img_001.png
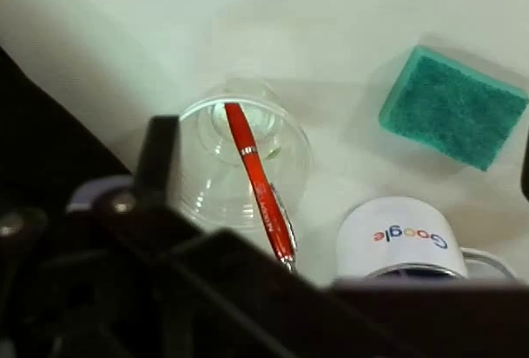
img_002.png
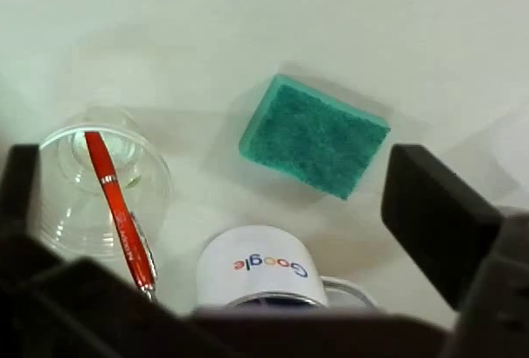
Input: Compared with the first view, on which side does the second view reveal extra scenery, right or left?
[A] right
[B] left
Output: A
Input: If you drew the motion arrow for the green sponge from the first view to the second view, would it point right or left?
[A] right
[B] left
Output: B
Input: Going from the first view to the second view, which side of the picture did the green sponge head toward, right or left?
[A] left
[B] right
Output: A
